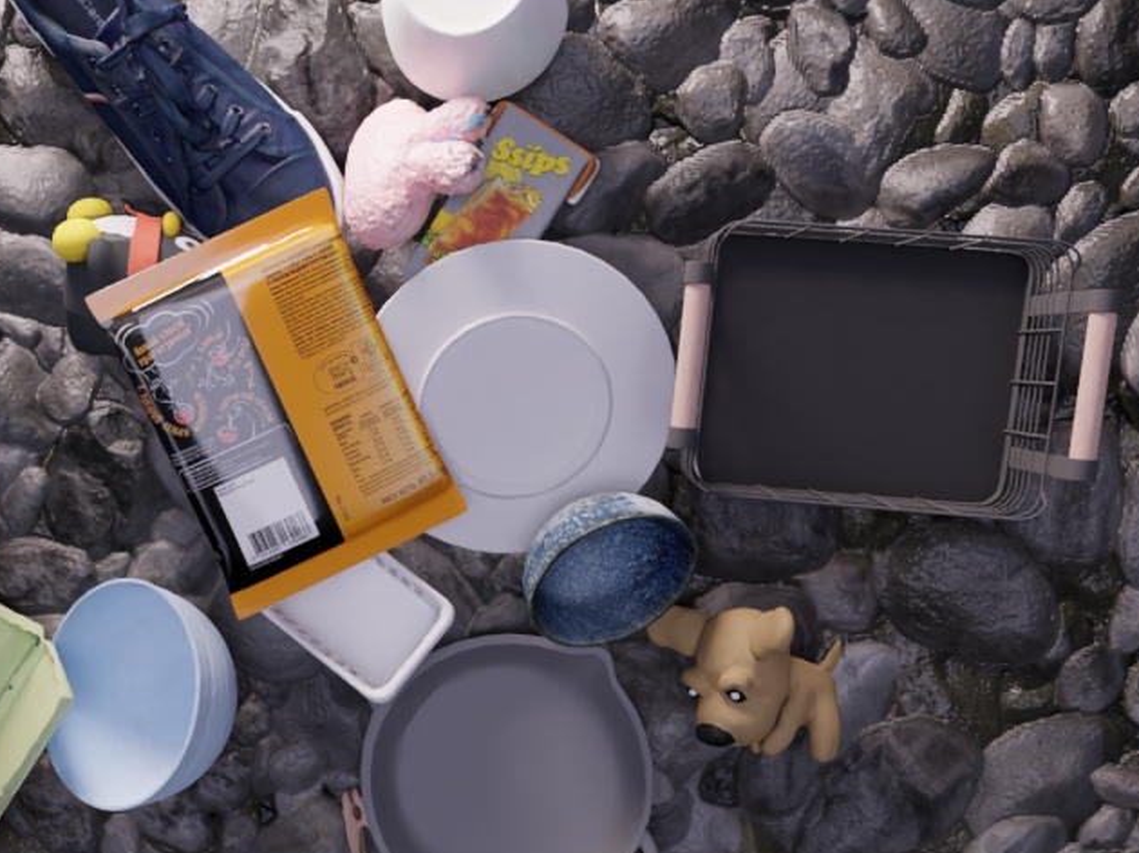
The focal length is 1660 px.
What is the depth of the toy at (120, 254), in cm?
106.2
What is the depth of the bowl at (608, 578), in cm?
106.4
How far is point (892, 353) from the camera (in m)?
0.94
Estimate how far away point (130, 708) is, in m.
1.06
